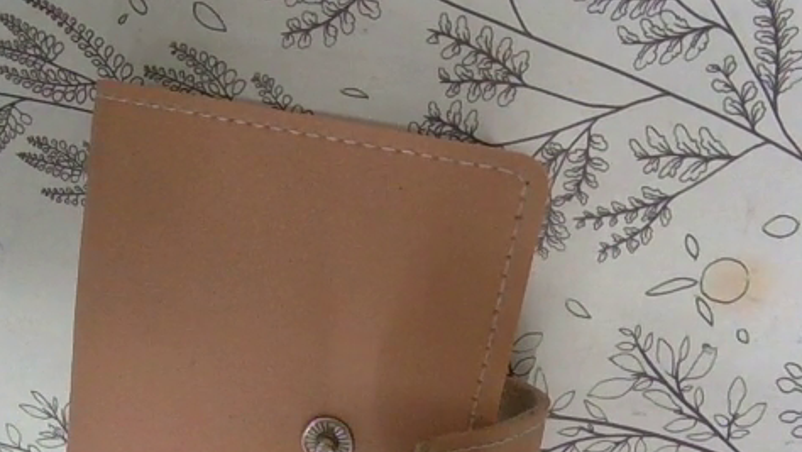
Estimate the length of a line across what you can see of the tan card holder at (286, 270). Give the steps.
Real size ≈ 8.4 cm
Edges: (75, 360), (540, 432)
Size in the image = √((540 - 75)² + (432 - 360)²) = 471 px
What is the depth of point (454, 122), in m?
0.120
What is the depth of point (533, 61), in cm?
11.7
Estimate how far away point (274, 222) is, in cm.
10.4
